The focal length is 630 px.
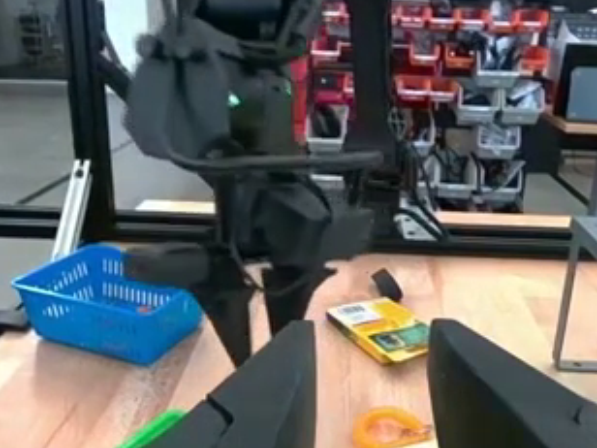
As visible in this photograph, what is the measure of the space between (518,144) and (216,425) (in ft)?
8.086

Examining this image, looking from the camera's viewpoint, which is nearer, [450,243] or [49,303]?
[49,303]

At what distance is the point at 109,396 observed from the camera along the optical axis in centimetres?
49.0

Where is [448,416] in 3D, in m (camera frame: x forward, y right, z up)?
(0.090, 0.022, -0.028)

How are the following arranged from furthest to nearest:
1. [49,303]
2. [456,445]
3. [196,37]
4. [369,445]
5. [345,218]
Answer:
[49,303] → [369,445] → [345,218] → [196,37] → [456,445]

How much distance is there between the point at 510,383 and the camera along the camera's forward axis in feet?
0.252

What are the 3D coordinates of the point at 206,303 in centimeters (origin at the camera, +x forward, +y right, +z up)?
(41.6, -6.1, -5.3)

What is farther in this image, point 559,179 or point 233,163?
point 559,179

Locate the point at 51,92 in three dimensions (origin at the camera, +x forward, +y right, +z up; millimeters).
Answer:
(5161, -2020, 1076)

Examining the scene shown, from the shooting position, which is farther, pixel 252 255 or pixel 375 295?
pixel 375 295

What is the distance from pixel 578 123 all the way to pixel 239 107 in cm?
217.1

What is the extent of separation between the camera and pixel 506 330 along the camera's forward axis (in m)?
0.609

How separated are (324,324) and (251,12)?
1.065 ft

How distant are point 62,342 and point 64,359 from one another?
2.4 cm

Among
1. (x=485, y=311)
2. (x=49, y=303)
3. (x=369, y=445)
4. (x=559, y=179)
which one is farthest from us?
(x=559, y=179)

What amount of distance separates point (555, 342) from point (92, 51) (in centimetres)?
60.2

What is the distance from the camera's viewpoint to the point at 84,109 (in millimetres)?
771

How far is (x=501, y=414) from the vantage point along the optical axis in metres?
0.072

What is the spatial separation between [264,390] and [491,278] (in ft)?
2.287

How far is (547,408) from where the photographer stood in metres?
0.070

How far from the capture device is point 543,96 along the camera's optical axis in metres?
2.331

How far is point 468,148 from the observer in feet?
7.943

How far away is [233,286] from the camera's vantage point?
398 millimetres
